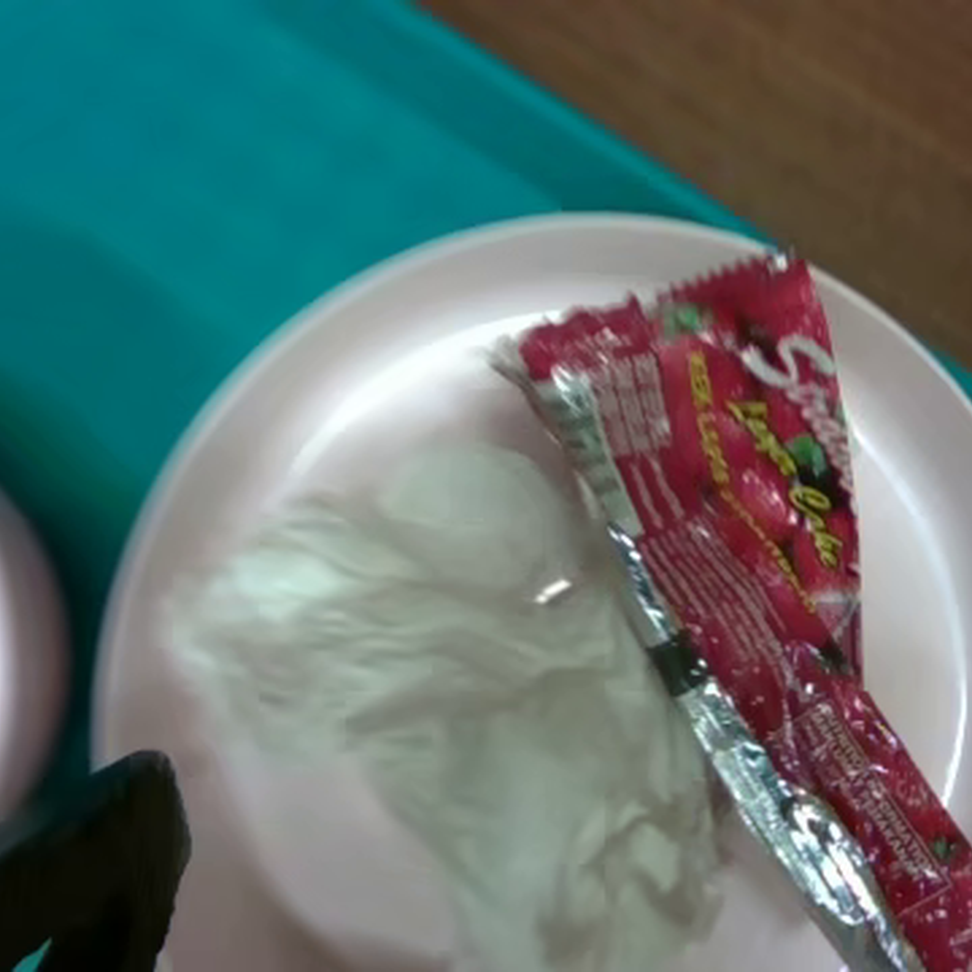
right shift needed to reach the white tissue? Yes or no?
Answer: No
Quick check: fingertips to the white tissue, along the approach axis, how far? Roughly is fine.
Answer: Something like 8 cm.
